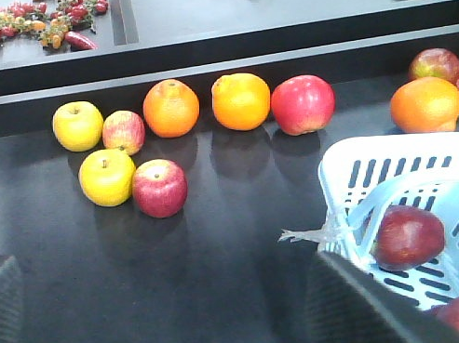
quick check: the basket handle left or right of the tool tip
Right.
Going 110mm along the direction the fingers point: short of the basket handle still? True or false?
True.
